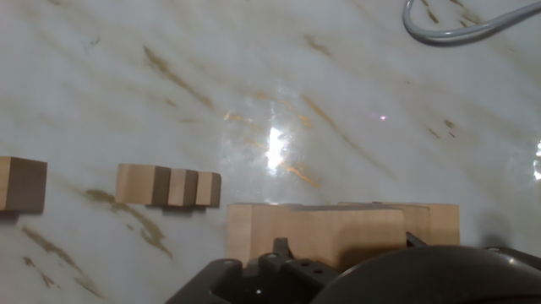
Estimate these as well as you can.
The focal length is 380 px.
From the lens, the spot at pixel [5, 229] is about 38.6cm away.
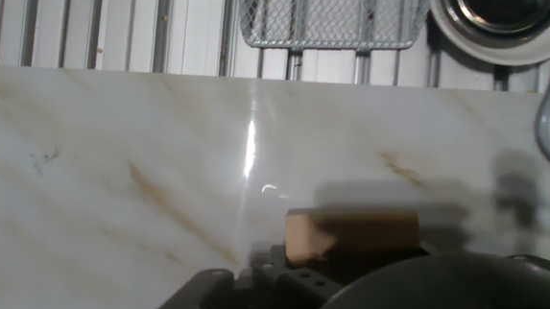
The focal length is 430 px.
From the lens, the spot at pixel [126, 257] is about 28.7cm away.
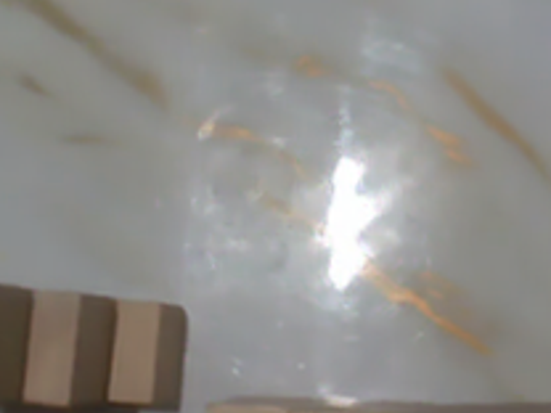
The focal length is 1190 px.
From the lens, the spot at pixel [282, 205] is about 38.4cm away.
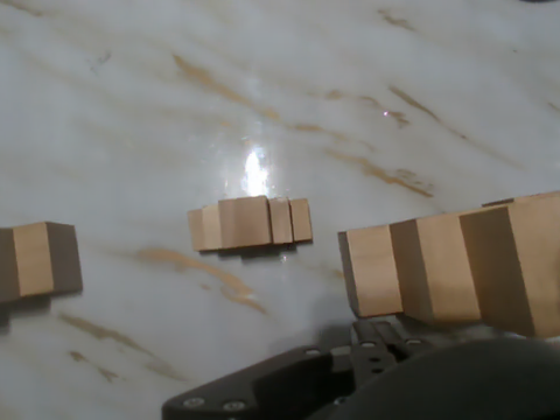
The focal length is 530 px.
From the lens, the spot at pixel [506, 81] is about 41.6cm away.
